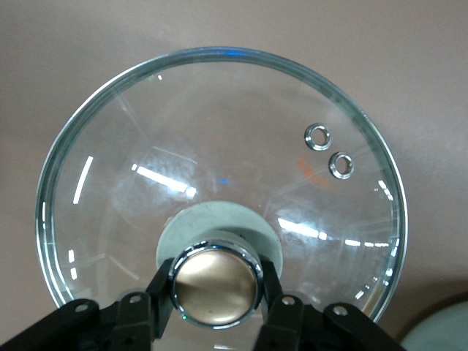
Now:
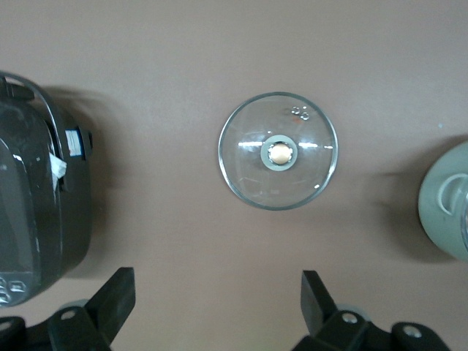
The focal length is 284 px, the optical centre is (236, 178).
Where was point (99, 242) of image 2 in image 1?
out of view
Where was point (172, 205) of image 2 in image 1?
[29, 216]
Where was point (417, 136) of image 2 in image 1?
[446, 254]
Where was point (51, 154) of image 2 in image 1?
out of view
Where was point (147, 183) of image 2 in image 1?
out of view
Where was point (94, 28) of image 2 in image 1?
out of view
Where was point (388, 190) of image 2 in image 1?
hidden
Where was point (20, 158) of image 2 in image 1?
out of view
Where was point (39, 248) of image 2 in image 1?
out of view
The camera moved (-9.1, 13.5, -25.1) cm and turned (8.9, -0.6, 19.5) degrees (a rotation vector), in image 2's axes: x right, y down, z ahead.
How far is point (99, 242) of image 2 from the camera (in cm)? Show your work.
In image 1: out of view, so can't triangulate
Depth by eye ≈ 62.0 cm
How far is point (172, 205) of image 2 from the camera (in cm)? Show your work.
In image 1: (29, 216)
Lens distortion: small
Corrected for the turn = (29, 216) rotated by (-8.9, 0.6, -19.5) degrees = (56, 332)
Shift in y = 332 − 205 = 127 px
Pixels from centre = 332 − 178 = 154 px
Depth = (focal length × move down − pixels from centre × move ahead) ÷ shift = (284 × 13.5 − 154 × (-25.1)) ÷ 127 = (3834 − (-3865.4)) ÷ 127 = 7699.4 ÷ 127 = 60.6 cm
